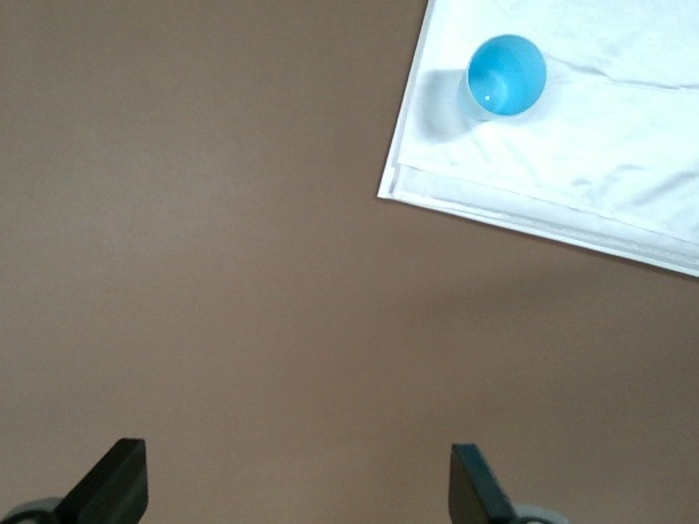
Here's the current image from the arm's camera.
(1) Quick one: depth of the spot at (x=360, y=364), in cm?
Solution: Around 60.7 centimeters.
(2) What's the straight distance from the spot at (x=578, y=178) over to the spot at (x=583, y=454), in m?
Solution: Just about 0.330 meters.
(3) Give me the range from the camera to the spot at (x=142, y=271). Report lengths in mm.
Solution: The spot at (x=142, y=271) sits about 588 millimeters away.
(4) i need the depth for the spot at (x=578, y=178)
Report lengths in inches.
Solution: 23.1 inches.
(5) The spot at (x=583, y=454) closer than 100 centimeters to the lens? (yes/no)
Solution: Yes
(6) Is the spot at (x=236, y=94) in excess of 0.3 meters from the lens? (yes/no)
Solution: Yes
